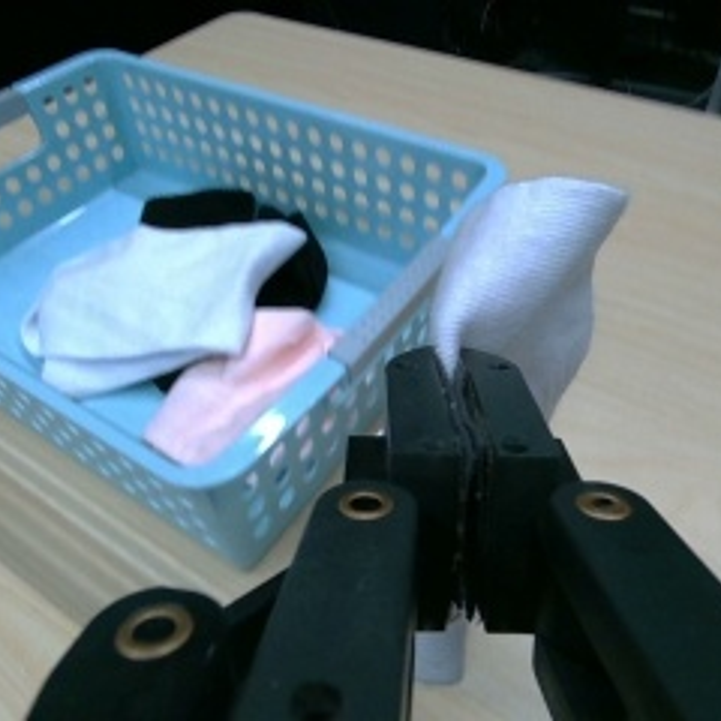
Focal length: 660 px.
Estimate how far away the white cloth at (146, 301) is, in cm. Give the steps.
Real span ≈ 14.5 cm
Edge pixels: (22, 339), (286, 260)
Apparent span = √((286 - 22)² + (339 - 260)²) = 276 px
Distance from the camera = focal length × real span / apparent span = 660 × 14.5 / 276 = 34.7 cm
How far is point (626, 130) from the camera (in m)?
0.48
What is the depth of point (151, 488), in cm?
24.3
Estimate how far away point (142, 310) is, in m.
0.32
